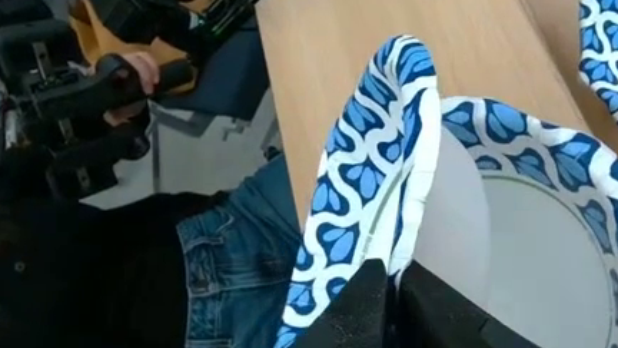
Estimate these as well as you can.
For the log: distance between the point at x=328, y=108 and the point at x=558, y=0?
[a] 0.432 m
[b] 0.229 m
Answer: [b]
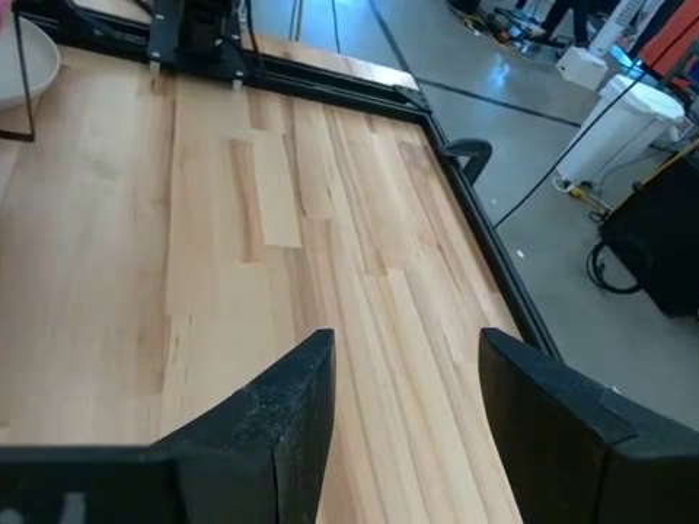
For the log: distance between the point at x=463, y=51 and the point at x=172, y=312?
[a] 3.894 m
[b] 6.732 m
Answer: [a]
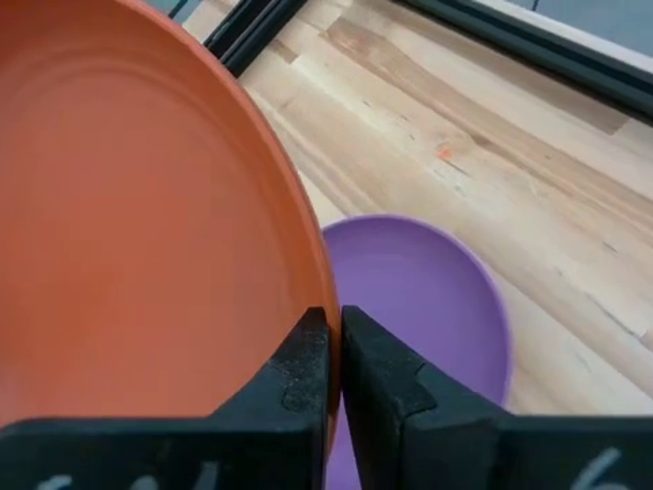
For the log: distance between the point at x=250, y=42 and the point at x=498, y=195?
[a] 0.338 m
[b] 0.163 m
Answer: [a]
